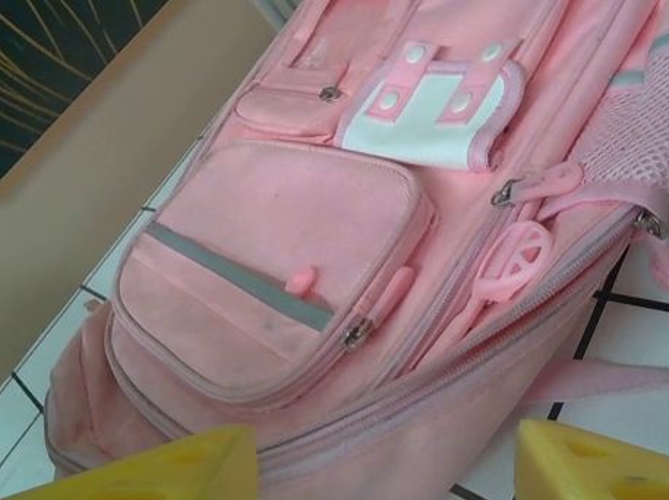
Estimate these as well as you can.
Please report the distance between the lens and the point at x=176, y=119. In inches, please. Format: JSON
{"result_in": 27.1}
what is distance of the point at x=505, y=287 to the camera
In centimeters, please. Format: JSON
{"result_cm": 21.7}
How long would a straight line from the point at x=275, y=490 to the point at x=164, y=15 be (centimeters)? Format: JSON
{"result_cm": 60.7}
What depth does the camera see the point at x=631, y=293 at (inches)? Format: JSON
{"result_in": 9.3}
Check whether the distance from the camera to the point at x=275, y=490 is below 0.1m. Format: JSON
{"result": false}
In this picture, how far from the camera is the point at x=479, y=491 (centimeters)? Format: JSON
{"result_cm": 22.6}
